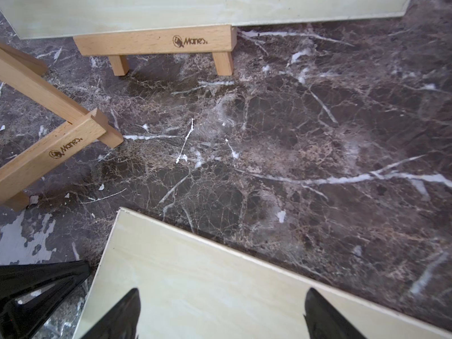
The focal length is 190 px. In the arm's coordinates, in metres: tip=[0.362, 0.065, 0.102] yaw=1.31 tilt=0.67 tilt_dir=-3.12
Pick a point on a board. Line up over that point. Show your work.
Board: at (37, 18)
Spot straight below the gripper: (247, 243)
Error right in the picture ≈ -0.253 m
Error up in the picture ≈ 0.249 m
Picture right, in the arm's axes = (cos(yaw), sin(yaw)) = (cos(1.31), sin(1.31)) = (0.258, 0.966)
Picture up, in the arm's axes = (-sin(yaw), cos(yaw)) = (-0.966, 0.258)
Move = error right * picture right + error up * picture up = -0.253 * (0.258, 0.966) + 0.249 * (-0.966, 0.258) = (-0.306, -0.180) m
New position = tip + move = (0.362, 0.065) + (-0.306, -0.180) = (0.056, -0.115) m
Length of the move = sqrt((-0.306)^2 + (-0.180)^2) = 0.355 m
Lined up to begin with (within 0.02 m)? 0.355 >= 0.02, so no
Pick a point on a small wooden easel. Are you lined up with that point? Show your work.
Small wooden easel: at (214, 39)
Spot straight below the gripper: (247, 243)
Error right in the picture ≈ -0.025 m
Error up in the picture ≈ 0.184 m
Picture right, in the arm's axes = (cos(yaw), sin(yaw)) = (cos(1.31), sin(1.31)) = (0.258, 0.966)
Picture up, in the arm's axes = (-sin(yaw), cos(yaw)) = (-0.966, 0.258)
Move = error right * picture right + error up * picture up = -0.025 * (0.258, 0.966) + 0.184 * (-0.966, 0.258) = (-0.184, 0.023) m
New position = tip + move = (0.362, 0.065) + (-0.184, 0.023) = (0.178, 0.088) m
Length of the move = sqrt((-0.184)^2 + 0.023^2) = 0.185 m
Lined up (within 0.02 m)? 0.185 >= 0.02, so no
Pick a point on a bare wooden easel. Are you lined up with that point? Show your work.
Bare wooden easel: at (11, 65)
Spot straight below the gripper: (247, 243)
Error right in the picture ≈ -0.196 m
Error up in the picture ≈ 0.146 m
Picture right, in the arm's axes = (cos(yaw), sin(yaw)) = (cos(1.31), sin(1.31)) = (0.258, 0.966)
Picture up, in the arm's axes = (-sin(yaw), cos(yaw)) = (-0.966, 0.258)
Move = error right * picture right + error up * picture up = -0.196 * (0.258, 0.966) + 0.146 * (-0.966, 0.258) = (-0.192, -0.152) m
New position = tip + move = (0.362, 0.065) + (-0.192, -0.152) = (0.170, -0.087) m
Length of the move = sqrt((-0.192)^2 + (-0.152)^2) = 0.245 m
Lined up (within 0.02 m)? 0.245 >= 0.02, so no
